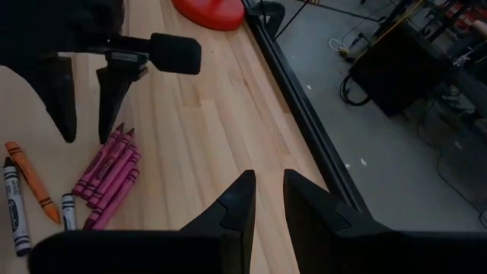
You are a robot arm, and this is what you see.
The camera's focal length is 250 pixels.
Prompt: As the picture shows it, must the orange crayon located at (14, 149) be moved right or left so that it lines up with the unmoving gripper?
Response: right

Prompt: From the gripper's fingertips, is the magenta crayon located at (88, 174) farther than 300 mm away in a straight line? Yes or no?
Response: no

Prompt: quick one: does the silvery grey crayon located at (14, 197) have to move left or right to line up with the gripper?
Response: right

